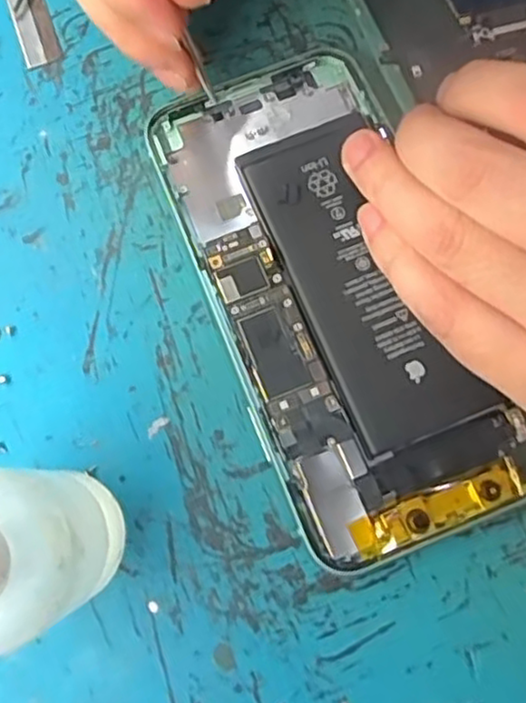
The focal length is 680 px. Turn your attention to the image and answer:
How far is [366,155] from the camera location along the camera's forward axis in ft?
0.645

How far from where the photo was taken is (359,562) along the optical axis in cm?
18.7

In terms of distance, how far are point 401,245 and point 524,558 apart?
0.089 m

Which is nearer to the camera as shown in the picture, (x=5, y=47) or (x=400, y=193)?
(x=400, y=193)

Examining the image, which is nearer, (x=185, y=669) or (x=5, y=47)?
(x=185, y=669)

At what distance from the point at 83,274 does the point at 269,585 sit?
0.104 meters

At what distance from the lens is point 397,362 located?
198mm

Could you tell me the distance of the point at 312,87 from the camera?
219 millimetres

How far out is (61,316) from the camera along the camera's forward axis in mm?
207

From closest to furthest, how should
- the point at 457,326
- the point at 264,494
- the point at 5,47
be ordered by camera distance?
1. the point at 457,326
2. the point at 264,494
3. the point at 5,47

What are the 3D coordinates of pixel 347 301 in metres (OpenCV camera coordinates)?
(0.025, -0.015, 0.202)

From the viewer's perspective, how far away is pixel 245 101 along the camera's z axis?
21.8cm

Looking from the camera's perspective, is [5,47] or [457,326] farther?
[5,47]

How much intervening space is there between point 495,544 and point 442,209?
92mm

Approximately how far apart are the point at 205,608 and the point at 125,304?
0.287 feet

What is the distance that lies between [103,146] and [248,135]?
0.158 ft

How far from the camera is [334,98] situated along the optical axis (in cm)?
21.8

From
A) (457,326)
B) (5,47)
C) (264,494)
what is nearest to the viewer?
(457,326)

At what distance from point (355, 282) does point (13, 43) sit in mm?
146

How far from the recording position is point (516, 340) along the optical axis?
6.69 inches

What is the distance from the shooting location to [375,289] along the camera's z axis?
20.2cm

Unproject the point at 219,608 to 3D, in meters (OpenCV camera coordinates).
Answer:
(-0.012, 0.067, 0.193)

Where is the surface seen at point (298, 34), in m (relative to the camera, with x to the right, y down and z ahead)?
(0.013, -0.110, 0.224)
